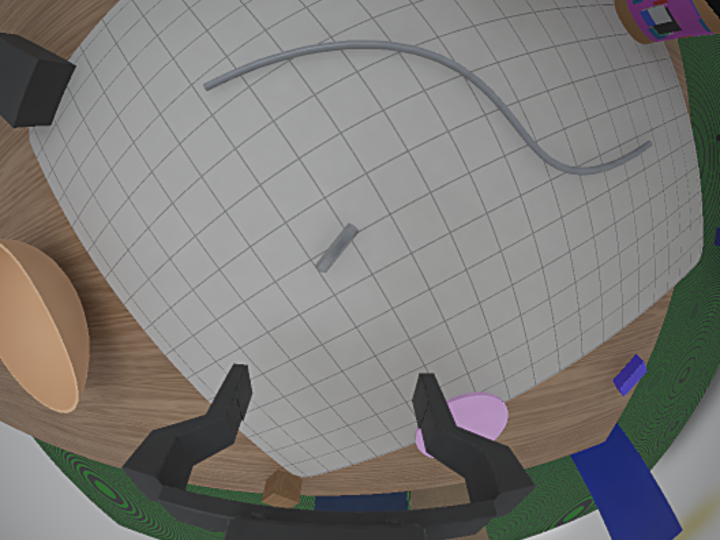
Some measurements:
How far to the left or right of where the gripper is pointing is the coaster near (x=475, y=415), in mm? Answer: It's 120 mm right.
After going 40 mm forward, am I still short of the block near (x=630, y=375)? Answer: Yes.
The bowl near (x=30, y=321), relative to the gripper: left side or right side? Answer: It's left for the bowl near (x=30, y=321).
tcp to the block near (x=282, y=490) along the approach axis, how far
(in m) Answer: 0.049 m more.
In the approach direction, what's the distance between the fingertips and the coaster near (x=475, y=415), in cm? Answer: About 6.7 cm along the axis.
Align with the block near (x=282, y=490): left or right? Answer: Left for the block near (x=282, y=490).
